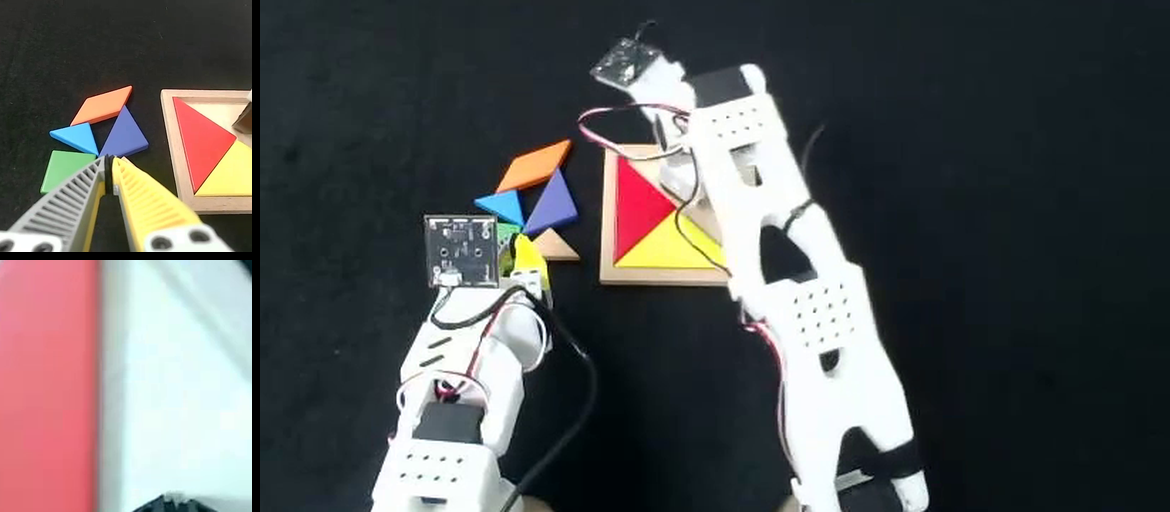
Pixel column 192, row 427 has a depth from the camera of 12.3 cm.
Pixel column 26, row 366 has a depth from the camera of 11.9 cm.
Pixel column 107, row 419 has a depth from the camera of 12.4 cm.
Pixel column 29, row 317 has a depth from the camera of 11.6 cm.
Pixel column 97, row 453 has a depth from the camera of 12.6 cm.
